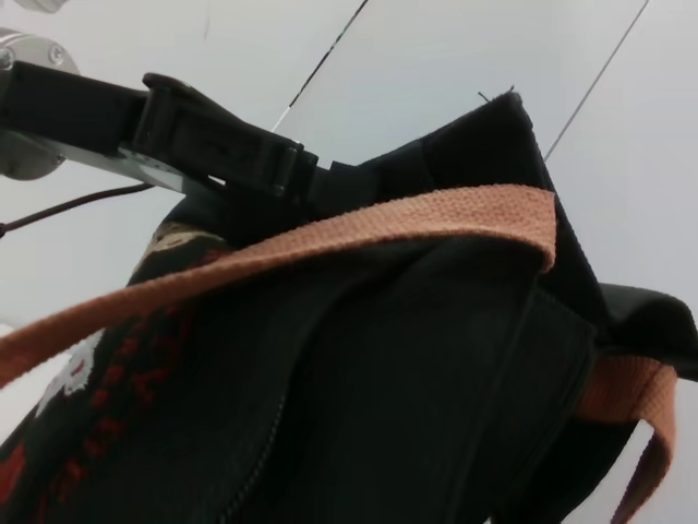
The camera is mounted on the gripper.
Estimate how far the spot at pixel (361, 103) lies from the spot at pixel (661, 237) in the physical scene. [cm] Round it.
Answer: 37 cm
Estimate how far the spot at pixel (657, 122) lies from the spot at pixel (627, 92) in the physical scene. [cm] Round it.
Answer: 5 cm
Estimate how far the spot at pixel (591, 161) lies from the spot at pixel (627, 40) in the physical scene. [cm] Round it.
Answer: 14 cm
